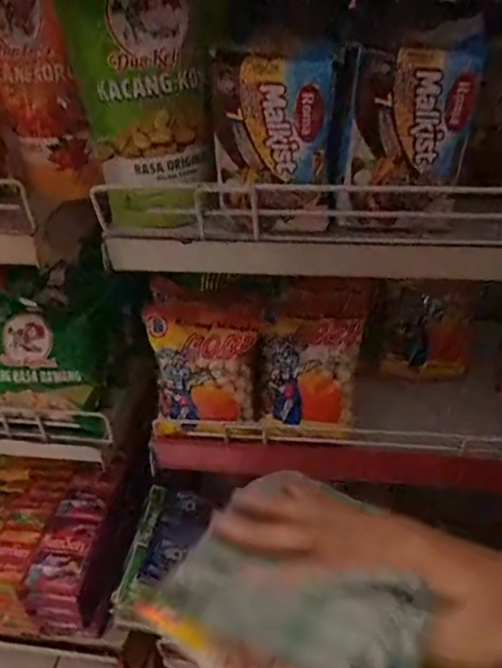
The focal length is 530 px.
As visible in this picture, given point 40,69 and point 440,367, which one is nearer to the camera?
point 40,69

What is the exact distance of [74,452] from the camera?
0.59 metres

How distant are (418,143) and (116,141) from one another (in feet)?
0.66

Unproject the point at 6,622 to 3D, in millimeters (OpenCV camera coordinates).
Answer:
(-307, 363, 668)

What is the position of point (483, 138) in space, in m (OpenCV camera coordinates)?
(0.152, -0.128, 0.348)

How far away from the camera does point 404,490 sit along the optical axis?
54.7cm

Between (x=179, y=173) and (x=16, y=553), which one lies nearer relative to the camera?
(x=179, y=173)

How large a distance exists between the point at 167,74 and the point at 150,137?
41mm

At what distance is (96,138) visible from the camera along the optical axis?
1.216ft

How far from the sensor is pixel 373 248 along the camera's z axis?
381mm

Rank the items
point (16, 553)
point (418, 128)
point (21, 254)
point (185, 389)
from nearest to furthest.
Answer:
point (418, 128), point (21, 254), point (185, 389), point (16, 553)

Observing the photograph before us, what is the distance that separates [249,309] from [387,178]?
8.81 inches

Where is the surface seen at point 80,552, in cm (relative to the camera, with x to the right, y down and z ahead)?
(-20.9, 26.7, 65.1)

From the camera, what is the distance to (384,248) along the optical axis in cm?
38.0

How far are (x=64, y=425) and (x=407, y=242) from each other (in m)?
0.39

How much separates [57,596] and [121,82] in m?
0.58

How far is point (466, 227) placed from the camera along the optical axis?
0.36 meters

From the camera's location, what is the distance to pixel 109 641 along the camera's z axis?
2.218 ft

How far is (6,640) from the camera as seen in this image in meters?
0.68

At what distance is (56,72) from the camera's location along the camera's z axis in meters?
0.38

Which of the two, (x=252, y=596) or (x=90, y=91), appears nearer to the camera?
(x=252, y=596)

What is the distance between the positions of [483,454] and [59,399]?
0.43 metres

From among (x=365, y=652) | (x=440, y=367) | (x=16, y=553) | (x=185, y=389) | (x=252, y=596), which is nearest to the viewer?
(x=365, y=652)
